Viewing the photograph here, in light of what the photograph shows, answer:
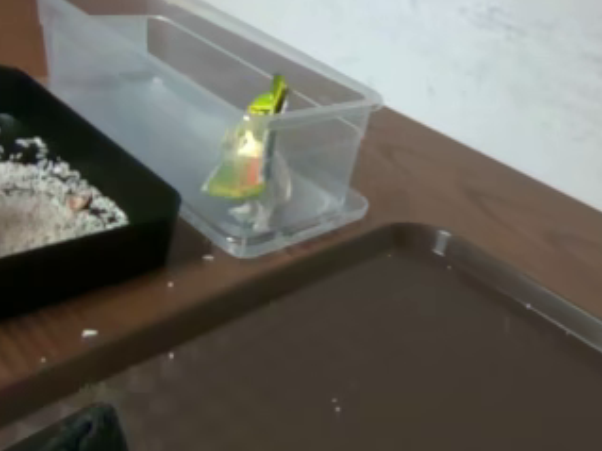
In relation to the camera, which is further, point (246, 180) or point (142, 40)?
point (142, 40)

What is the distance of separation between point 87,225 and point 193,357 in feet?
0.471

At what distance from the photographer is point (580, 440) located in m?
0.320

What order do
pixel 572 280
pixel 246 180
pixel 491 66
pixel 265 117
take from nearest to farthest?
pixel 265 117 → pixel 246 180 → pixel 572 280 → pixel 491 66

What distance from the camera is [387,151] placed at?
2.071ft

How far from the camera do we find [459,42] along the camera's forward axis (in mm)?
658

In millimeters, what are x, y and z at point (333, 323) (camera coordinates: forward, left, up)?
(383, -21, -61)

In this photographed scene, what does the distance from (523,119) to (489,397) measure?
0.377 meters

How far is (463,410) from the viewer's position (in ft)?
1.090

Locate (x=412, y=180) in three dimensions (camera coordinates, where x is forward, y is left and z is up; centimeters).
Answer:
(58.6, -10.9, 4.4)

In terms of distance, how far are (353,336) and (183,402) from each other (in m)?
0.108

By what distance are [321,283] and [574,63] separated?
0.360 m

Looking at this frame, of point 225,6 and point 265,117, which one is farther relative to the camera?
point 225,6

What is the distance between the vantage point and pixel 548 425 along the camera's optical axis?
1.075 ft

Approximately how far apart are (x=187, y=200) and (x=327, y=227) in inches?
4.10

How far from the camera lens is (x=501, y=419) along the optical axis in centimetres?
32.8

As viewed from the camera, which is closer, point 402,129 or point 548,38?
point 548,38

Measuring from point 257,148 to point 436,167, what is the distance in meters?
0.274

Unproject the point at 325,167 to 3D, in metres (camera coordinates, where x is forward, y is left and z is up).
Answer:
(0.457, -0.020, 0.043)

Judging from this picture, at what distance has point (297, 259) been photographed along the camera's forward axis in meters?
0.425

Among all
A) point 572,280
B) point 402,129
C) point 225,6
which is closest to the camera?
point 572,280

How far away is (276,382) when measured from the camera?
13.22 inches

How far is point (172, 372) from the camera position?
33.5 cm
